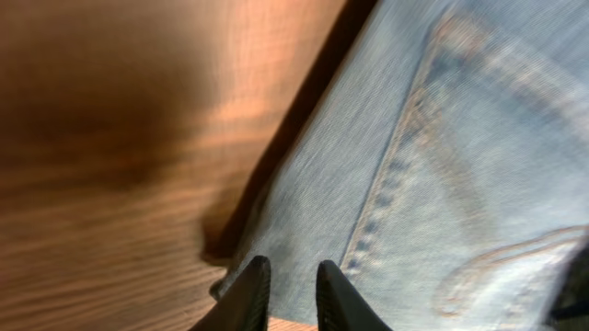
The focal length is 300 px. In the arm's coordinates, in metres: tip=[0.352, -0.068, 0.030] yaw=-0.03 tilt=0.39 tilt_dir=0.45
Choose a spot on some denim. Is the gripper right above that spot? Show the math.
Denim: pixel (442, 139)
Going straight down, the gripper lands at: (261, 219)
Gap right in the picture ≈ 0.100 m
Gap up in the picture ≈ 0.030 m
Picture right, in the arm's axes = (cos(yaw), sin(yaw)) = (cos(-0.03), sin(-0.03)) = (1.000, -0.030)
Picture up, in the arm's axes = (-sin(yaw), cos(yaw)) = (0.030, 1.000)
Move = gap right × picture right + gap up × picture up = 0.100 × (1.000, -0.030) + 0.030 × (0.030, 1.000) = (0.101, 0.027) m
Goal = tip + move = (0.352, -0.068) + (0.101, 0.027) = (0.453, -0.041) m
Distance to move = √(0.101² + 0.027²) = 0.105 m
Lined up (within 0.02 m)? 0.105 ≥ 0.02, so no
